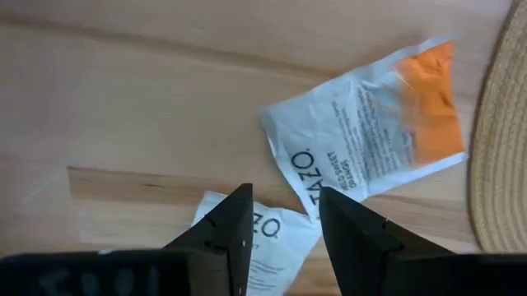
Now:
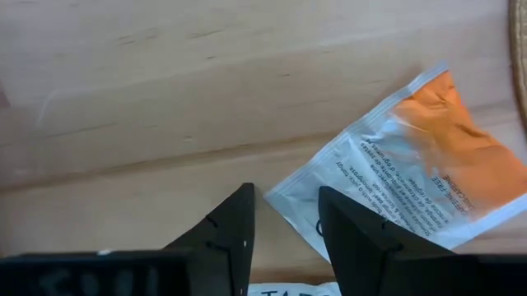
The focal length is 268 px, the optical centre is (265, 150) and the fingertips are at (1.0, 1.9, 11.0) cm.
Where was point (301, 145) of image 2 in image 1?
[300, 74]
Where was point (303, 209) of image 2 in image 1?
[286, 138]
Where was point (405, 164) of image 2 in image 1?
[386, 115]
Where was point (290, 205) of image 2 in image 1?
[276, 129]
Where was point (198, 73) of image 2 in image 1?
out of view
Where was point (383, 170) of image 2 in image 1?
[366, 117]
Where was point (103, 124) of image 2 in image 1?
out of view
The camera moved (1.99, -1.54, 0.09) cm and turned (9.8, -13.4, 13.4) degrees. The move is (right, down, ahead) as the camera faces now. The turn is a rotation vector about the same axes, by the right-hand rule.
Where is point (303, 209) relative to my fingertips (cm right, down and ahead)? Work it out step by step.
Same point in image 1: (286, 138)
Lens distortion: small
Without the rotation = (286, 138) rotated by (-9.8, 13.4, -13.4) degrees = (353, 172)
Parallax in x = 353 − 303 = 50 px
Pixels from centre = 353 − 265 = 88 px
Depth = (focal length × move right − pixels from centre × move ahead) / parallax = (268 × 1.99 − 88 × 0.09) / 50 = (533.32 − 7.92) / 50 = 525.4 / 50 = 10.5 cm
Right of the camera = (x − centre x) × depth / focal length = (303 − 265) × 10.5 / 268 = 1.5 cm
Down from the camera = (y − centre y) × depth / focal length = (209 − 150) × 10.5 / 268 = 2.3 cm
From the fingertips = (right, down, depth) − fingertips = (1.5, 2.3, 10.5) − (1.0, 1.9, 11.0) = (0.5, 0.4, -0.5) cm
Would the fingertips close on that exact spot? yes
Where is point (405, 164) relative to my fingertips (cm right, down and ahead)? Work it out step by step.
Same point in image 1: (386, 115)
Lens distortion: small
Without the rotation = (386, 115) rotated by (-9.8, 13.4, -13.4) degrees = (460, 121)
Parallax in x = 460 − 405 = 55 px
Pixels from centre = 460 − 265 = 195 px
Depth = (focal length × move right − pixels from centre × move ahead) / parallax = (268 × 1.99 − 195 × 0.09) / 55 = (533.32 − 17.55) / 55 = 515.77 / 55 = 9.4 cm
Right of the camera = (x − centre x) × depth / focal length = (405 − 265) × 9.4 / 268 = 4.9 cm
Down from the camera = (y − centre y) × depth / focal length = (164 − 150) × 9.4 / 268 = 0.5 cm
From the fingertips = (right, down, depth) − fingertips = (4.9, 0.5, 9.4) − (1.0, 1.9, 11.0) = (3.9, -1.4, -1.6) cm
Would the fingertips close on that exact spot? no
